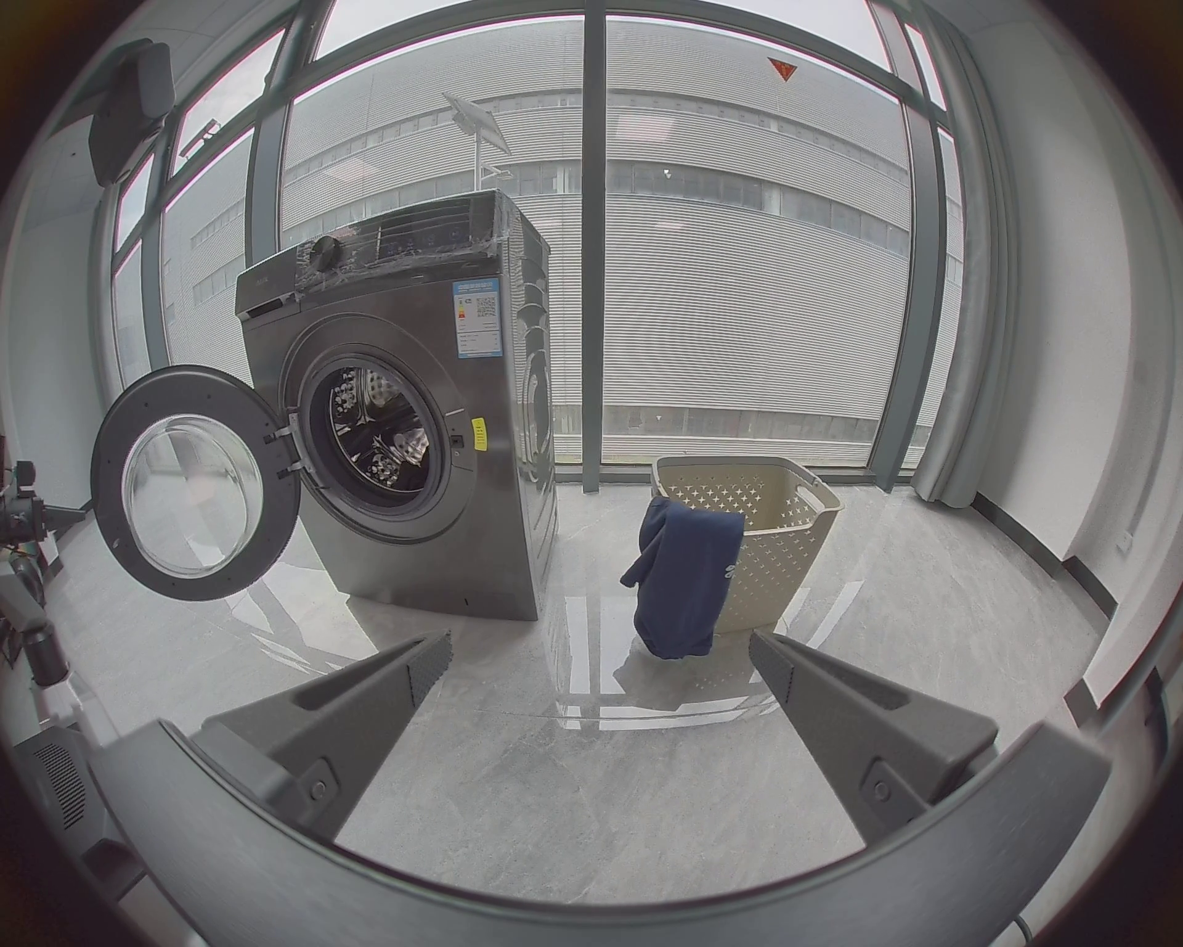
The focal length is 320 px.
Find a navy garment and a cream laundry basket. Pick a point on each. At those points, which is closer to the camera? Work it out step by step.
Navy garment: pixel (684, 570), depth ≈ 51.5 cm
Cream laundry basket: pixel (786, 508), depth ≈ 73.5 cm
Compare the depths: 51.5 < 73.5
Closer to the camera: navy garment
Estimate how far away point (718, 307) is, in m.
1.101
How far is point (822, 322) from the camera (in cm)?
109.7
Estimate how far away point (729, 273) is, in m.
1.038
